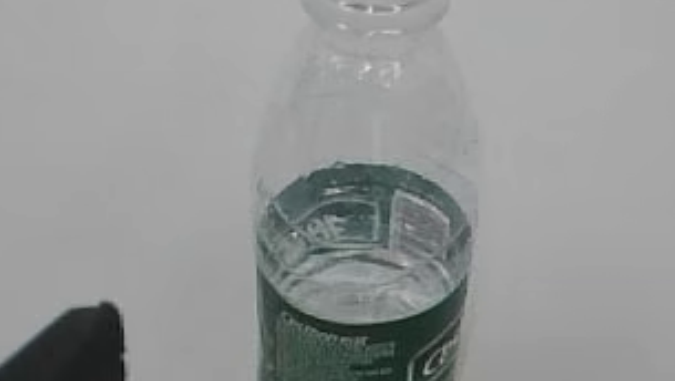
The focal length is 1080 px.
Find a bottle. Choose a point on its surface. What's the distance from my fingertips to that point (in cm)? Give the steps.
Where the fingertips would meet: pixel (401, 342), depth ≈ 12.1 cm
Bottle: pixel (366, 313), depth ≈ 27.1 cm
Forward = object depth - fingertip depth = 27.1 - 12.1 = 15.0 cm
Right of the fingertips ≈ -1.0 cm
Down from the fingertips ≈ 2.4 cm
Straight-line distance = √(forward² + right² + down²) = √(15.0² + (-1.0)² + 2.4²) = 15.2 cm
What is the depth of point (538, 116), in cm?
47.4
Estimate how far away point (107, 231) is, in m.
0.40
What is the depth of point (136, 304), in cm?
37.3
